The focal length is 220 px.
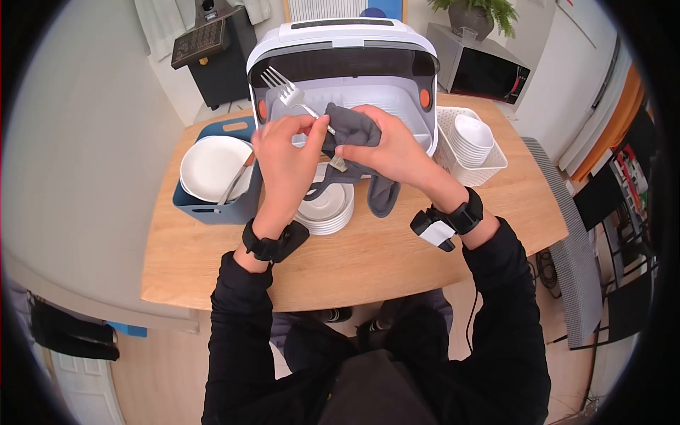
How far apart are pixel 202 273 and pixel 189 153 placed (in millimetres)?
263

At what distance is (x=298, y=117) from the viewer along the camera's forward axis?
24.6 cm

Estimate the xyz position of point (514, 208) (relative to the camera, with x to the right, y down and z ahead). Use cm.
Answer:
(45.8, 0.3, 40.2)

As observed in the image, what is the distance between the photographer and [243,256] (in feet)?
0.901

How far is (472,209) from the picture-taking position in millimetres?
209

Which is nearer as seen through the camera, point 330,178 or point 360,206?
point 330,178

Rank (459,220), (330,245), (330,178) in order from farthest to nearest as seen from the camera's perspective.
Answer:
(330,245), (330,178), (459,220)

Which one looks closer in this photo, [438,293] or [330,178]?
[330,178]

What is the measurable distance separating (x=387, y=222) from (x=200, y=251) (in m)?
0.394

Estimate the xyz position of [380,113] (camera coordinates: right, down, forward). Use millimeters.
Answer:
(56, -109, 232)

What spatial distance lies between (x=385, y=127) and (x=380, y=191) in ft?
0.416

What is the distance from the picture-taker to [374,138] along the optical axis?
240mm

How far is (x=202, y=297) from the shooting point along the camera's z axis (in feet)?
1.183

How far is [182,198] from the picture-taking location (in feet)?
1.174

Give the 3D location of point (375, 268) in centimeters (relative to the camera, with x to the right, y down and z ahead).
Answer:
(7.7, 10.9, 37.2)

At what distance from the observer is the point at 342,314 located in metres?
0.957

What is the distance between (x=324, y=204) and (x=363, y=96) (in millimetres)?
356

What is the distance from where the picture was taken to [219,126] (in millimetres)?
478

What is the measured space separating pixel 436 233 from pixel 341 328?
0.957m

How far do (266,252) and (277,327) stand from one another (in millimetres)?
436

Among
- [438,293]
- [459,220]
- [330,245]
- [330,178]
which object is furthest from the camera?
[438,293]

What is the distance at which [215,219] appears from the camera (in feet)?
1.209

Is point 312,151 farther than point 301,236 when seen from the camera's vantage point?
No
